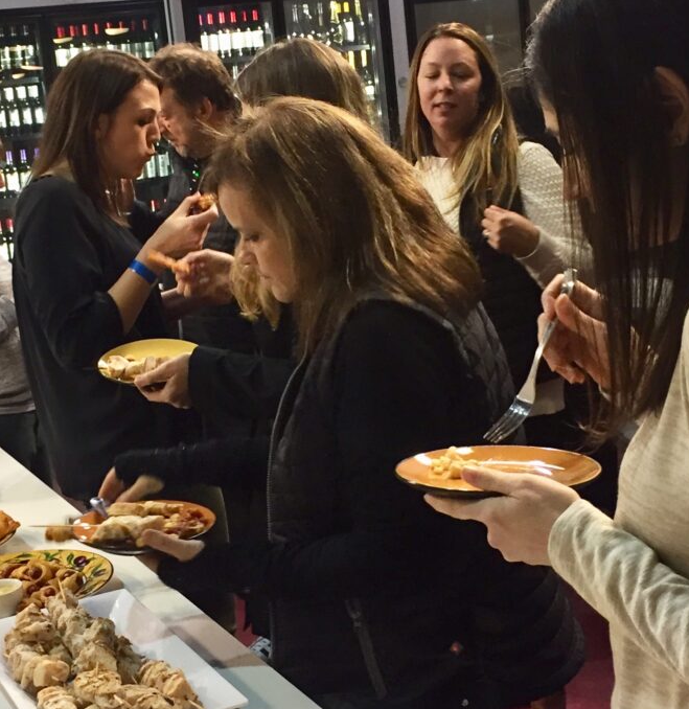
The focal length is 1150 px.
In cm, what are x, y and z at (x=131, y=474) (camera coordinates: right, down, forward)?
(-35, 20, 190)

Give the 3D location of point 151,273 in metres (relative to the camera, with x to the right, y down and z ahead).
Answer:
(-0.42, -0.18, 2.50)

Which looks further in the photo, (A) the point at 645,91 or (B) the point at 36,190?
(B) the point at 36,190

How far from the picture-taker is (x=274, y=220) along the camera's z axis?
1.57 metres

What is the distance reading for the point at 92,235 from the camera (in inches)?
99.1

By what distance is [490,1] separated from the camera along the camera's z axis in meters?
6.25

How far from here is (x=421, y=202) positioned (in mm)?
1629

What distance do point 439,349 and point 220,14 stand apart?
4756mm

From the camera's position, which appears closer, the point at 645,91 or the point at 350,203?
the point at 645,91

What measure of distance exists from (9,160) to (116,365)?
361 cm

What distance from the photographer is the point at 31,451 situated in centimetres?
345

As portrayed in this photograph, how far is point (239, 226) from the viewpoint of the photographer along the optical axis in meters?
1.61

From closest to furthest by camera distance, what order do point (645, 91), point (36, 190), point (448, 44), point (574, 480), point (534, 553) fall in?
point (645, 91)
point (534, 553)
point (574, 480)
point (36, 190)
point (448, 44)

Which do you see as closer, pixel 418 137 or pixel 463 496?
pixel 463 496

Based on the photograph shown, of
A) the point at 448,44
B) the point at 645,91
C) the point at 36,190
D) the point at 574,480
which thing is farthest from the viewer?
the point at 448,44

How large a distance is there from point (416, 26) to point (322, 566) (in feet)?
16.5

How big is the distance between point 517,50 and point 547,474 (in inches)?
205

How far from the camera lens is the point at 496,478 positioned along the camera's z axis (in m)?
1.14

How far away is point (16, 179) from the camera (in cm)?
565

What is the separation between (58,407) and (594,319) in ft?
4.58

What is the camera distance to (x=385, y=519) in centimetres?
144

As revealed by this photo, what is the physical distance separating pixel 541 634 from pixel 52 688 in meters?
0.86

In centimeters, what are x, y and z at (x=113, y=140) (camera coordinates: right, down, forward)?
(-51, -47, 253)
